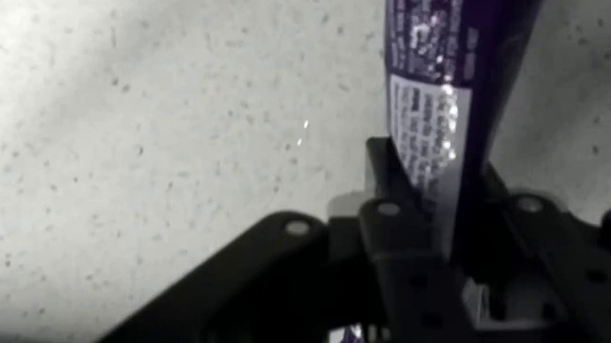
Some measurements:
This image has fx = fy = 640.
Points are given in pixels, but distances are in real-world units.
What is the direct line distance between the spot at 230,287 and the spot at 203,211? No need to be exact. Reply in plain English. The distance is about 14 cm.
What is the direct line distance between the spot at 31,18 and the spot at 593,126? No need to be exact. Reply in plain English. The distance is about 20 cm.
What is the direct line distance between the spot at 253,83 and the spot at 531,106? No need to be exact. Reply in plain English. The distance is about 10 cm.
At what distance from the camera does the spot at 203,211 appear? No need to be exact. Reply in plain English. It's roughly 24 cm from the lens.
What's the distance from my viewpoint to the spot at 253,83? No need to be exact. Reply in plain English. It's 22 cm away.
